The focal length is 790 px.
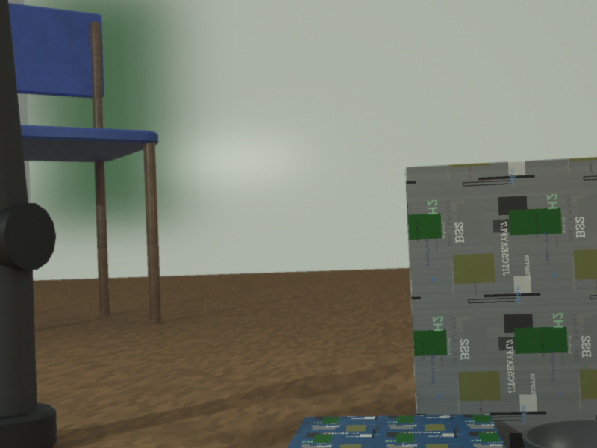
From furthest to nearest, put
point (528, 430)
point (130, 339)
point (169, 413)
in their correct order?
1. point (130, 339)
2. point (169, 413)
3. point (528, 430)

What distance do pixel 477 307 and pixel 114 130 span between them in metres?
1.35

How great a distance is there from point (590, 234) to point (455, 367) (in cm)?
15.2

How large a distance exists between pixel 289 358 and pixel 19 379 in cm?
57.8

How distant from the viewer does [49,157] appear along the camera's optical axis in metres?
2.08

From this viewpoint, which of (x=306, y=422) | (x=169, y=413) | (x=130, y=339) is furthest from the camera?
(x=130, y=339)

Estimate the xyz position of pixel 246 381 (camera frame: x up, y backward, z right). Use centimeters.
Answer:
(-20.4, -102.5, -6.7)

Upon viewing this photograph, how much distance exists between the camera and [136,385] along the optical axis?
1.02 meters

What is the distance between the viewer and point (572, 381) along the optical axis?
2.069ft

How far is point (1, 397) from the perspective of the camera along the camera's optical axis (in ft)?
2.26

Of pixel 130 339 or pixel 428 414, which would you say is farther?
pixel 130 339

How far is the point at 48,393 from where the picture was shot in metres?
0.99

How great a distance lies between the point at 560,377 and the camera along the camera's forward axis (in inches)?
24.88

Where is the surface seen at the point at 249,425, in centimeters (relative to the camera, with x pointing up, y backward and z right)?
(-19.6, -76.7, -4.7)

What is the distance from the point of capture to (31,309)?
0.71 meters

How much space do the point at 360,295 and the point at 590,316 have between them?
6.524 ft

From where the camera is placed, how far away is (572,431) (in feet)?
1.93

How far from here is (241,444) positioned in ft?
2.28

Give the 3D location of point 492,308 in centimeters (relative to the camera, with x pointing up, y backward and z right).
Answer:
(-6.9, -64.0, 15.7)

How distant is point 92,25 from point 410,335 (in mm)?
1334

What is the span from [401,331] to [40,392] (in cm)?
73.8

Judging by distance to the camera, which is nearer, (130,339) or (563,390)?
(563,390)

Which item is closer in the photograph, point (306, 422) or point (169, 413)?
point (306, 422)
